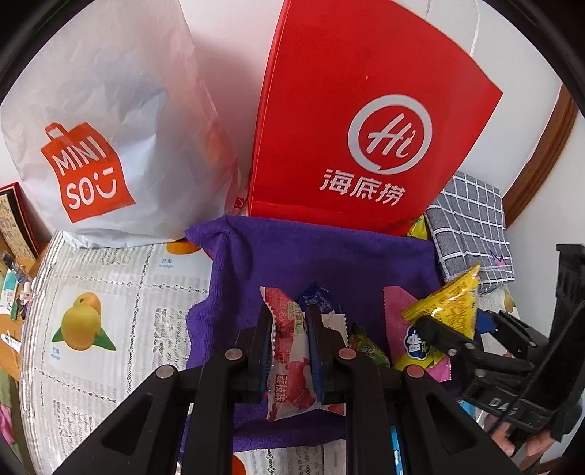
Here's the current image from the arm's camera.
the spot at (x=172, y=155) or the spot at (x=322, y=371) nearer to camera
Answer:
spot at (x=322, y=371)
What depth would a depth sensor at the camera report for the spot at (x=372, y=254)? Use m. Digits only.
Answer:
0.269
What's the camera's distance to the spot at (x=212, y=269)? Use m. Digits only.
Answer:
0.189
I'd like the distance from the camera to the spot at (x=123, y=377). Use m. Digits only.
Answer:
0.138
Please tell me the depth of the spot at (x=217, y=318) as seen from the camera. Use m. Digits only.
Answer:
0.166
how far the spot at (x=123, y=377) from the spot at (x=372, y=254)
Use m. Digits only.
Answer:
0.305
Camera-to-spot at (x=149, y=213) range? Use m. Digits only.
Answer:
0.169
